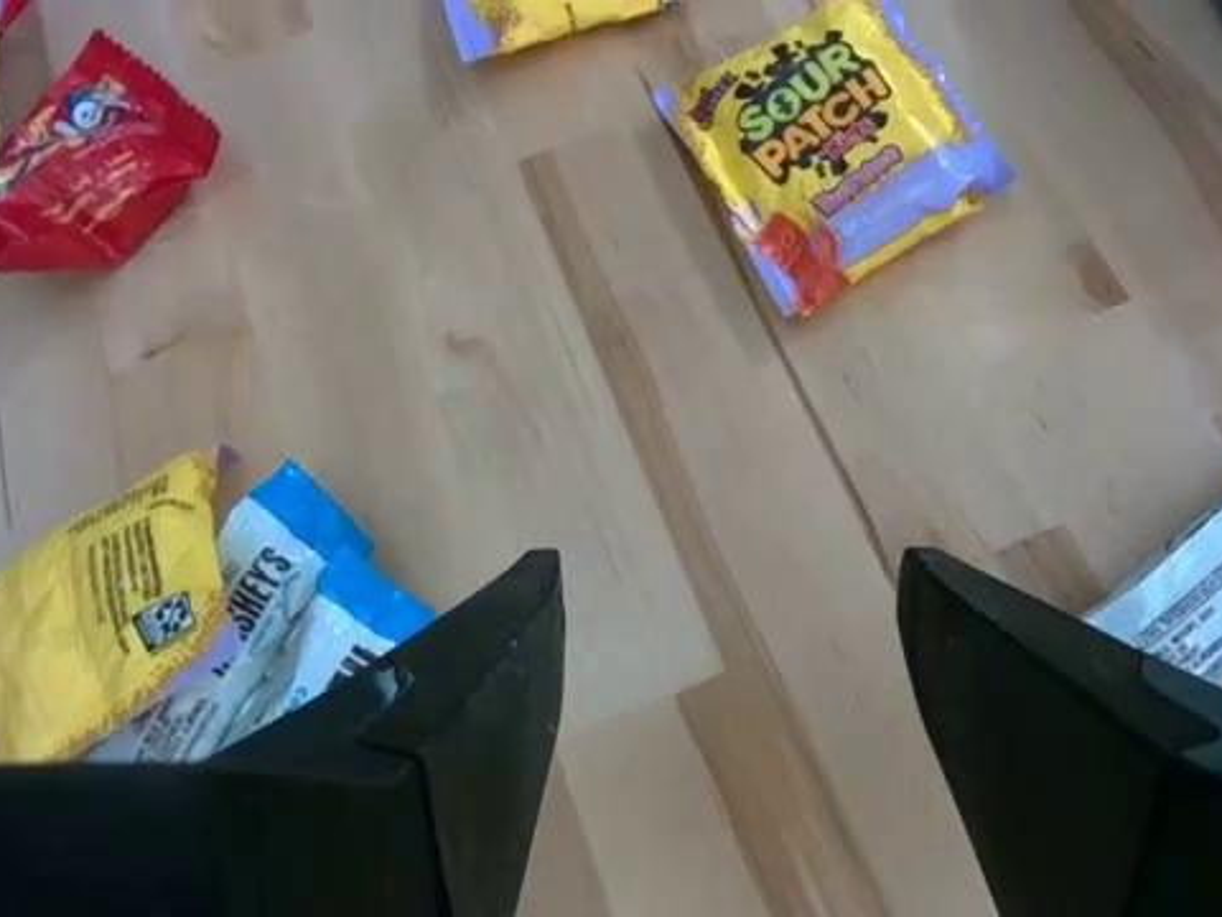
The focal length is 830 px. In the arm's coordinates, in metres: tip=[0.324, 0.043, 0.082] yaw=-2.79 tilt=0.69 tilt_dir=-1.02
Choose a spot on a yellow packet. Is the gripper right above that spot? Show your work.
Yellow packet: pixel (851, 161)
Going straight down, the gripper lands at: (784, 652)
Offset right in the image ≈ 0.023 m
Offset up in the image ≈ 0.120 m
Image right, in the arm's axes = (cos(yaw), sin(yaw)) = (cos(-2.79), sin(-2.79)) = (-0.939, -0.344)
Image up, in the arm's axes = (-sin(yaw), cos(yaw)) = (0.344, -0.939)
Move = offset right × image right + offset up × image up = 0.023 × (-0.939, -0.344) + 0.120 × (0.344, -0.939) = (0.020, -0.121) m
Target = tip + move = (0.324, 0.043) + (0.020, -0.121) = (0.344, -0.078) m
Length of the move = √(0.020² + (-0.121)²) = 0.123 m
Lined up (within 0.02 m)? 0.123 ≥ 0.02, so no
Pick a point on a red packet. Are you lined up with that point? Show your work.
Red packet: pixel (100, 164)
Going straight down, the gripper lands at: (784, 652)
Offset right in the image ≈ -0.190 m
Offset up in the image ≈ 0.138 m
Image right, in the arm's axes = (cos(yaw), sin(yaw)) = (cos(-2.79), sin(-2.79)) = (-0.939, -0.344)
Image up, in the arm's axes = (-sin(yaw), cos(yaw)) = (0.344, -0.939)
Move = offset right × image right + offset up × image up = -0.190 × (-0.939, -0.344) + 0.138 × (0.344, -0.939) = (0.226, -0.064) m
Target = tip + move = (0.324, 0.043) + (0.226, -0.064) = (0.550, -0.021) m
Length of the move = √(0.226² + (-0.064)²) = 0.235 m
Lined up (within 0.02 m)? 0.235 ≥ 0.02, so no
